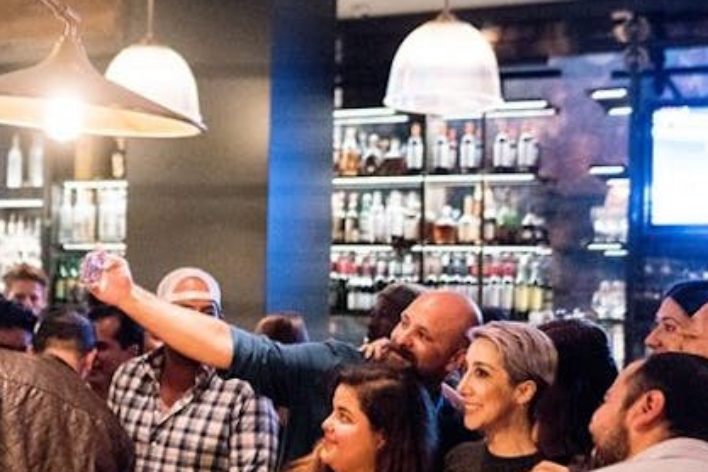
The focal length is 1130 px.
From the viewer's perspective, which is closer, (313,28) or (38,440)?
(38,440)

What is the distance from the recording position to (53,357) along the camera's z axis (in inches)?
120

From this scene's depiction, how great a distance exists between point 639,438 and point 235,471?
1553 mm

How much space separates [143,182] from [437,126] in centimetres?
178

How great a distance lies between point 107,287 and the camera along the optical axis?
2.88m

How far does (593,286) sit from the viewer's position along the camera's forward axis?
20.9 ft

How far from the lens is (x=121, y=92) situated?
2513 millimetres

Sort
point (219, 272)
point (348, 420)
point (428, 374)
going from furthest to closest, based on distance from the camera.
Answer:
point (219, 272) > point (428, 374) > point (348, 420)

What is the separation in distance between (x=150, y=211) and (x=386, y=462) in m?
3.11

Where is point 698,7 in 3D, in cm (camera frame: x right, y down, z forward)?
(170, -112, 583)

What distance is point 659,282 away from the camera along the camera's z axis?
6.03 meters

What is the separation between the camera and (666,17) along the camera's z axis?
5918mm

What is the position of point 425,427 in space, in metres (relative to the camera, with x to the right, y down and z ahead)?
(0.17, 0.47, 2.77)

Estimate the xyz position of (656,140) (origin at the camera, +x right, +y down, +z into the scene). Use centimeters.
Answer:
(154, -48, 594)

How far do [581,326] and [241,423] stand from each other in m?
1.07

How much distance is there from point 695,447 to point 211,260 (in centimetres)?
354

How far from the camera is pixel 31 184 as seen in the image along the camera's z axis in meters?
6.87

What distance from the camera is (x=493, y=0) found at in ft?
19.9

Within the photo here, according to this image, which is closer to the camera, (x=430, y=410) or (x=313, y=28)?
(x=430, y=410)

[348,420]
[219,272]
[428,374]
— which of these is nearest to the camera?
[348,420]

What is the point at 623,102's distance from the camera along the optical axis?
6.05m

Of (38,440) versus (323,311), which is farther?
(323,311)

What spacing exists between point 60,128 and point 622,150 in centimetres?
421
